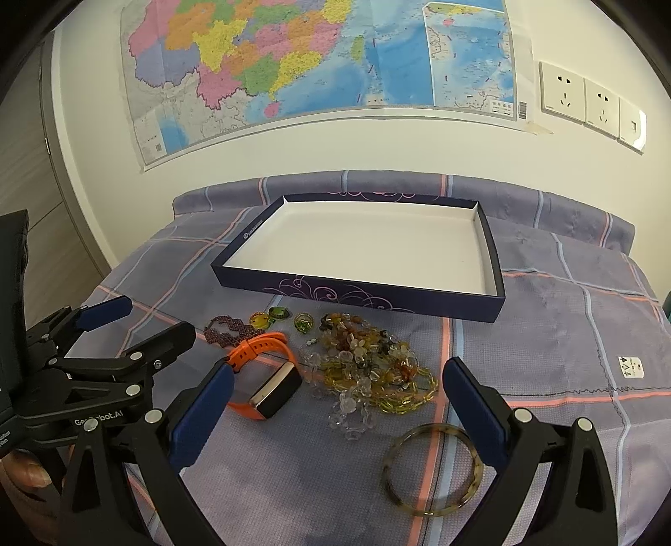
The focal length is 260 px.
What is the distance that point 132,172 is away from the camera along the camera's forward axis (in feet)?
1.894

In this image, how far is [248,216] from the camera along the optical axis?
0.413 metres

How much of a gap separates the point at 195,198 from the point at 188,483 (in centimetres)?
59.2

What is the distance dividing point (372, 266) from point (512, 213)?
0.269 metres

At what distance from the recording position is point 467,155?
0.324 meters

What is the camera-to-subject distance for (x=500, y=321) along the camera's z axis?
0.629ft

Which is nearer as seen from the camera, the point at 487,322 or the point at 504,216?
the point at 487,322

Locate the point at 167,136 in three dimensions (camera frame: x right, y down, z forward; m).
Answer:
(-0.428, -0.390, 0.459)

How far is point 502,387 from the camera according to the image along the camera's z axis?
149 mm

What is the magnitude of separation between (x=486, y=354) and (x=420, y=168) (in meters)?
0.316

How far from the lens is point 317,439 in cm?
14.8

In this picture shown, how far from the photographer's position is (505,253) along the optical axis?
10.09 inches

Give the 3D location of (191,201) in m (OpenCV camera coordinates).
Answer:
(-0.357, -0.219, 0.536)

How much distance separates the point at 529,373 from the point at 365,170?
1.235 feet

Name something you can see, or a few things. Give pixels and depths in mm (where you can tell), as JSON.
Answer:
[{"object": "orange watch", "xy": [268, 378]}, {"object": "tortoiseshell bangle", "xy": [432, 468]}, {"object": "shallow dark blue box", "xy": [360, 294], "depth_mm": 220}, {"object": "purple beaded bracelet", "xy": [229, 332]}, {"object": "small white label", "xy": [630, 368]}]

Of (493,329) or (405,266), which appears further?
(405,266)

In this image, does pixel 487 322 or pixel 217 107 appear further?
pixel 217 107

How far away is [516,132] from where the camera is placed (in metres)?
0.266
